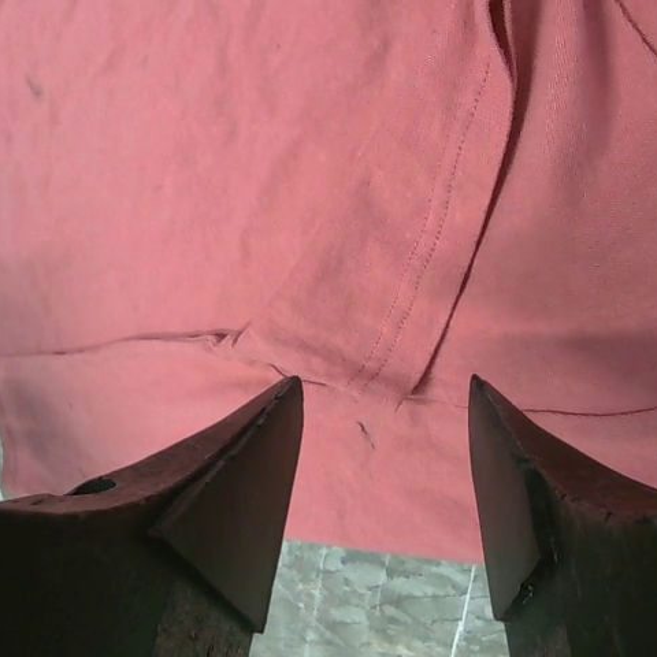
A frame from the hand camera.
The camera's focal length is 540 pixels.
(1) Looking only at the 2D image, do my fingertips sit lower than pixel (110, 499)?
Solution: No.
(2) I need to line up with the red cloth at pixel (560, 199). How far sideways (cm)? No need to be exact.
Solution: Right: 5 centimeters.
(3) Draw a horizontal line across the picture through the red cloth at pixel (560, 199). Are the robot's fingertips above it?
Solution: No.
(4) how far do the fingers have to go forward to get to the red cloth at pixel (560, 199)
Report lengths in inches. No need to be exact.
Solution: 2 inches.
